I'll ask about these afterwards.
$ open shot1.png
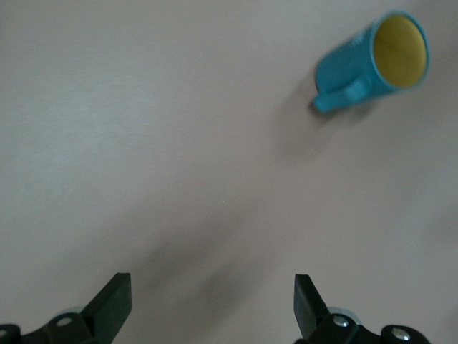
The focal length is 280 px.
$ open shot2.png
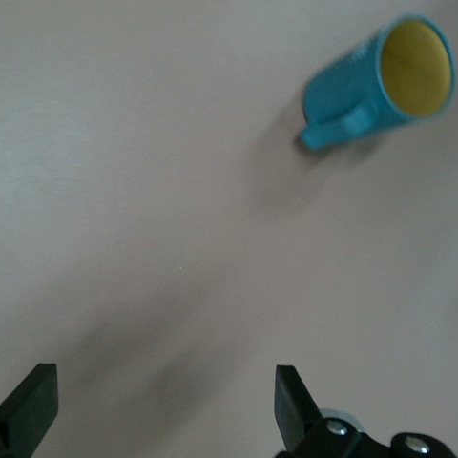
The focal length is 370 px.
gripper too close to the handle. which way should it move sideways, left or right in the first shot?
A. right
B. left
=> B. left
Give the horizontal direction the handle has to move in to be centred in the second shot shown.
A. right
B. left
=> B. left
